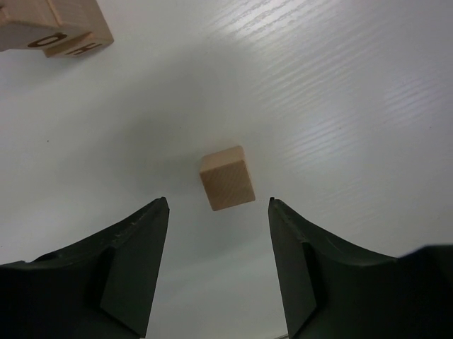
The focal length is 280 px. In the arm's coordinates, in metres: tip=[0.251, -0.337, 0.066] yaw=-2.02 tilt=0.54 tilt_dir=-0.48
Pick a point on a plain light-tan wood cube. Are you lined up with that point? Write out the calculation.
Plain light-tan wood cube: at (224, 172)
Spot straight below the gripper: (217, 183)
Gap right in the picture ≈ 0.004 m
Gap up in the picture ≈ 0.008 m
Picture right, in the arm's axes = (cos(yaw), sin(yaw)) = (cos(-2.02), sin(-2.02)) = (-0.434, -0.901)
Picture up, in the arm's axes = (-sin(yaw), cos(yaw)) = (0.901, -0.434)
Move = gap right * picture right + gap up * picture up = 0.004 * (-0.434, -0.901) + 0.008 * (0.901, -0.434) = (0.005, -0.007) m
Target = tip + move = (0.251, -0.337) + (0.005, -0.007) = (0.256, -0.344) m
Length of the move = sqrt(0.005^2 + (-0.007)^2) = 0.009 m
Lined up (within 0.02 m)? 0.009 < 0.02, so yes
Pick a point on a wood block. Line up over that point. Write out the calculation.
Wood block: at (100, 38)
Spot straight below the gripper: (217, 183)
Gap right in the picture ≈ -0.064 m
Gap up in the picture ≈ 0.086 m
Picture right, in the arm's axes = (cos(yaw), sin(yaw)) = (cos(-2.02), sin(-2.02)) = (-0.434, -0.901)
Picture up, in the arm's axes = (-sin(yaw), cos(yaw)) = (0.901, -0.434)
Move = gap right * picture right + gap up * picture up = -0.064 * (-0.434, -0.901) + 0.086 * (0.901, -0.434) = (0.105, 0.020) m
Target = tip + move = (0.251, -0.337) + (0.105, 0.020) = (0.356, -0.317) m
Length of the move = sqrt(0.105^2 + 0.020^2) = 0.107 m
Already lined up (within 0.02 m)? 0.107 >= 0.02, so no
